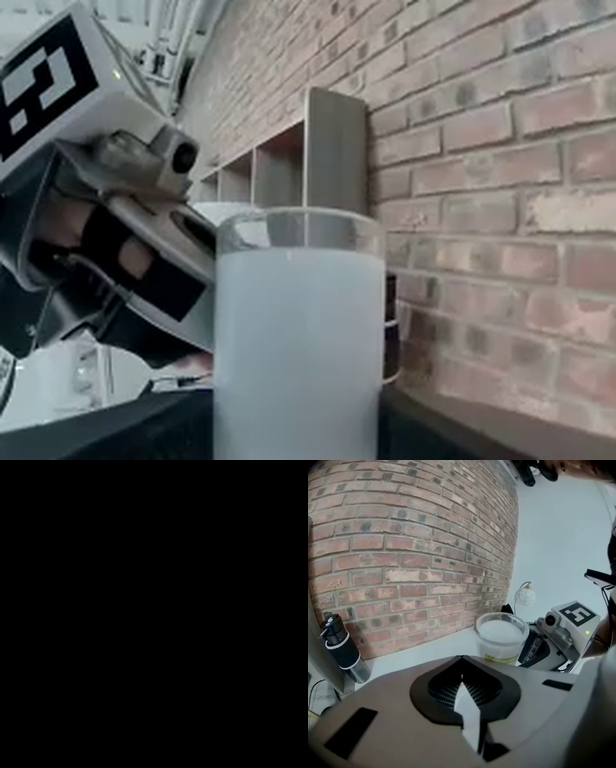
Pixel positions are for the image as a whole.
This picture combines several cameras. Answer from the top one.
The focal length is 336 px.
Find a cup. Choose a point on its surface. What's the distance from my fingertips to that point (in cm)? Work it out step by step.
Where the fingertips would meet: pixel (272, 386), depth ≈ 10.7 cm
Cup: pixel (301, 358), depth ≈ 8.2 cm
Forward = object depth - fingertip depth = 8.2 - 10.7 = -2.5 cm
Right of the fingertips ≈ 0.9 cm
Down from the fingertips ≈ -2.0 cm
Distance = sqrt(forward^2 + right^2 + down^2) = sqrt((-2.5)^2 + 0.9^2 + (-2.0)^2) = 3.3 cm
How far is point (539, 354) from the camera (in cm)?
33.5
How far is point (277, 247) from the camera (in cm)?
8.8
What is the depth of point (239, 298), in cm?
9.0
